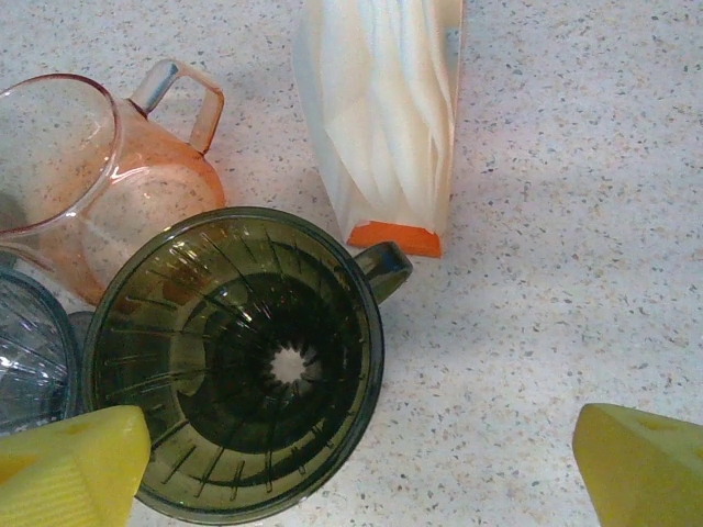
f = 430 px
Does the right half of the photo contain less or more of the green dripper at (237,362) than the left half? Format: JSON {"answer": "less"}
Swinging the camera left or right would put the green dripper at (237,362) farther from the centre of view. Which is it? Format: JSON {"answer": "right"}
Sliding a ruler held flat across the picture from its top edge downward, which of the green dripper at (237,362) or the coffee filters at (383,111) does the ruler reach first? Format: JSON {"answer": "the coffee filters"}
